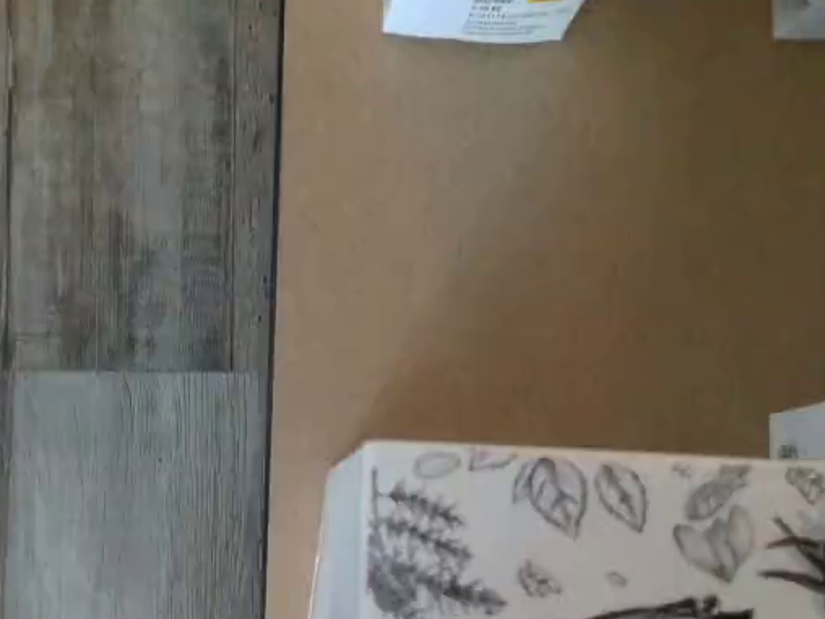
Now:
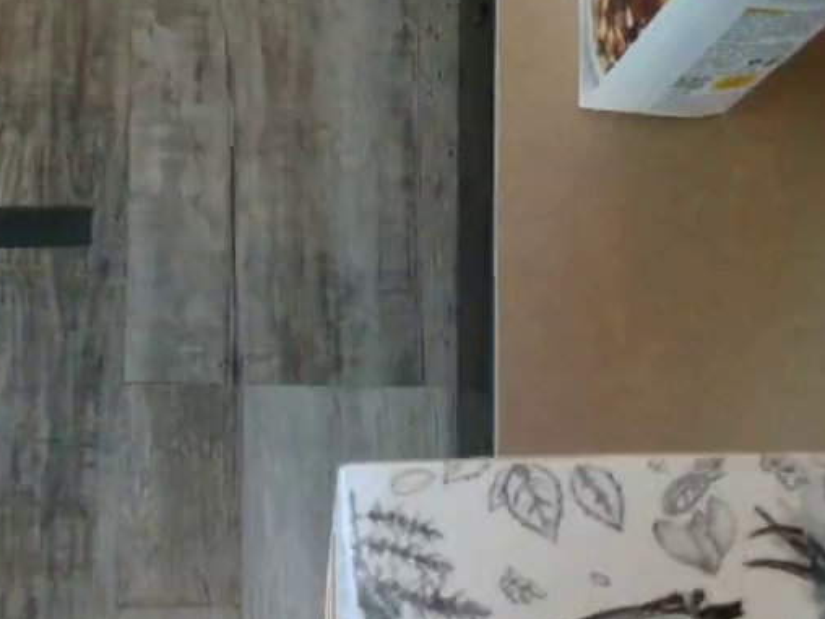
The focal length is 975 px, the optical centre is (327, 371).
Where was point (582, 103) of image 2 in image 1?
[385, 26]
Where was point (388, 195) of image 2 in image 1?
[196, 147]
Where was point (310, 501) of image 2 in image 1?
[92, 507]
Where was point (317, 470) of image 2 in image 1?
[102, 470]
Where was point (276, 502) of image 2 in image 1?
[51, 509]
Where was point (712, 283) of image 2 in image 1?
[538, 243]
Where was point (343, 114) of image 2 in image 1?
[144, 52]
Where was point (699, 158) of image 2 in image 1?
[526, 92]
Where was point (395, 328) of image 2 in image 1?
[200, 304]
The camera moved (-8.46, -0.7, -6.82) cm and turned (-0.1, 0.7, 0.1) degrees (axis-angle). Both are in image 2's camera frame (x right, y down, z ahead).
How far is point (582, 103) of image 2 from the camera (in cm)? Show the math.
Same point in image 1: (385, 26)
Lens distortion: small
With the camera's turn undone = (385, 26) rotated by (0.1, -0.7, -0.1) degrees = (372, 24)
Parallax in x = 372 - 582 = -210 px
Pixels from centre = 372 - 327 = 45 px
Depth = (focal length · move right - pixels from centre · move ahead) / parallax = (975 · (-8.46) - 45 · (-6.82)) / (-210) = (-8248.5 - (-306.9)) / (-210) = -7941.6 / (-210) = 37.8 cm
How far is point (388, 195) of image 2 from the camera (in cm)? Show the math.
Same point in image 1: (196, 147)
Lens distortion: small
With the camera's turn undone = (196, 147) rotated by (0.1, -0.7, -0.1) degrees = (183, 145)
Parallax in x = 183 - 388 = -205 px
Pixels from centre = 183 - 327 = -144 px
Depth = (focal length · move right - pixels from centre · move ahead) / parallax = (975 · (-8.46) - (-144) · (-6.82)) / (-205) = (-8248.5 - 982.08) / (-205) = -9230.58 / (-205) = 45.0 cm
